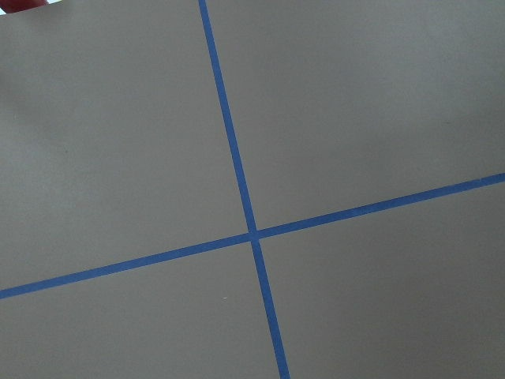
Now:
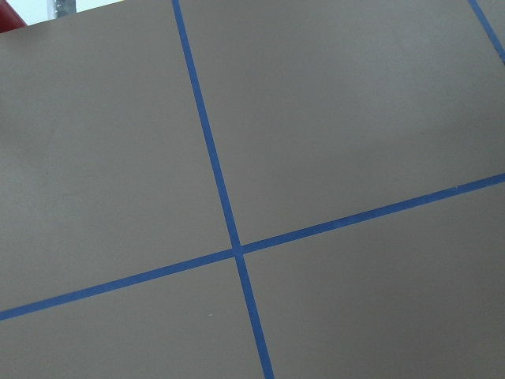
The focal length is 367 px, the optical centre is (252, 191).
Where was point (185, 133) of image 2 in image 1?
[204, 116]
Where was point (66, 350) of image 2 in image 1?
[83, 326]
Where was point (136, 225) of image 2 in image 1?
[154, 206]
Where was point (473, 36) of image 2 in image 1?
[504, 24]
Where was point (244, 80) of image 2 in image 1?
[265, 64]
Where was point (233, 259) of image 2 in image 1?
[248, 243]
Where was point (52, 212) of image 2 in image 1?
[71, 190]
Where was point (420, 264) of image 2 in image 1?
[439, 256]
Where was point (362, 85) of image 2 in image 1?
[386, 72]
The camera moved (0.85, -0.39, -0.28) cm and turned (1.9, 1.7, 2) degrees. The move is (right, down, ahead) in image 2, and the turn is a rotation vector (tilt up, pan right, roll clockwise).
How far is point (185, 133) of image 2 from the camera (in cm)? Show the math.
Same point in image 1: (204, 116)
Lens distortion: small
Without the rotation = (204, 116) rotated by (-1.9, -1.7, -2) degrees = (191, 130)
Shift in x = 191 - 185 = 6 px, too small to triangulate
Estimated depth ≈ 46.8 cm
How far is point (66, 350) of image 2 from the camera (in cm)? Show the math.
Same point in image 1: (83, 326)
Lens distortion: small
Without the rotation = (83, 326) rotated by (-1.9, -1.7, -2) degrees = (72, 348)
Shift in x = 72 - 66 = 6 px, too small to triangulate
Estimated depth ≈ 40.1 cm
